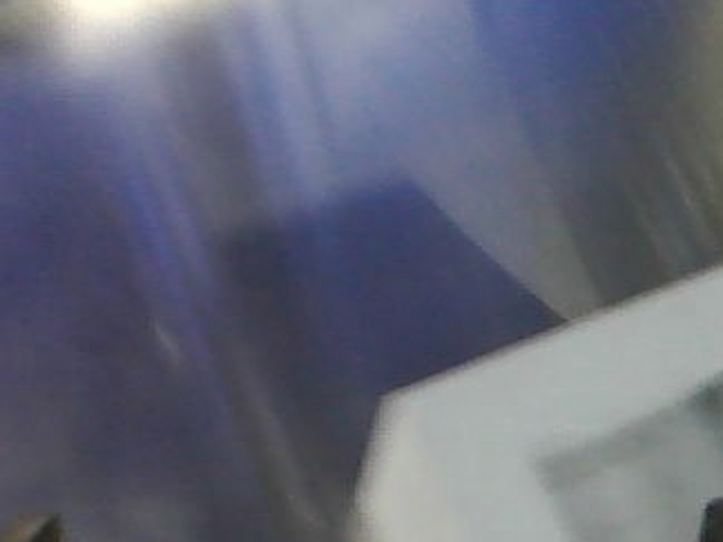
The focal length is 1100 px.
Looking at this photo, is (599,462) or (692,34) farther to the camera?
(692,34)

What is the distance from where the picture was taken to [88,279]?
12.54 inches

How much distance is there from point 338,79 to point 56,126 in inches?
3.51

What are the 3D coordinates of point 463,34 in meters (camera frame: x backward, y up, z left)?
(-0.373, 0.079, -0.034)

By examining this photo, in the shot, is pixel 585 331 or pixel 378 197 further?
pixel 378 197

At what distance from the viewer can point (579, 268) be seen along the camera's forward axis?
324 millimetres

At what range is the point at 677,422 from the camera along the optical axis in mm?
229

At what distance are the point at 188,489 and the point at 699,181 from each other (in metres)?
0.184

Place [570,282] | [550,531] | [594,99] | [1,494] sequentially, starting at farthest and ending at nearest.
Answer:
[594,99] → [570,282] → [1,494] → [550,531]

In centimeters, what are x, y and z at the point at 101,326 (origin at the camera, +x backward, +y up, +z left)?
(-31.2, -1.6, 7.3)

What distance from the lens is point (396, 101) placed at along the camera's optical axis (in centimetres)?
35.7

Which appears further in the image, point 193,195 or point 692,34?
point 692,34

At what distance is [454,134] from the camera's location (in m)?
0.350

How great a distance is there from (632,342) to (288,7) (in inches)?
7.54

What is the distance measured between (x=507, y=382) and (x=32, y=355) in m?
0.144

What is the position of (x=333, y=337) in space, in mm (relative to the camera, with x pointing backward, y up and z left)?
(-309, -19, 8)

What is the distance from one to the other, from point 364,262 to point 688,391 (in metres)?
0.117

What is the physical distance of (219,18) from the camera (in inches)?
14.51

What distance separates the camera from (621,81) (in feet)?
1.202

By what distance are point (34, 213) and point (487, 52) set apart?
15.5 cm

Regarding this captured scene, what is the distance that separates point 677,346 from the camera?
0.770 ft

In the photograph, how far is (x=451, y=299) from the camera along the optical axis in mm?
315

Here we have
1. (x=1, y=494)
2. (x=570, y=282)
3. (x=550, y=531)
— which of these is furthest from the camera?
(x=570, y=282)
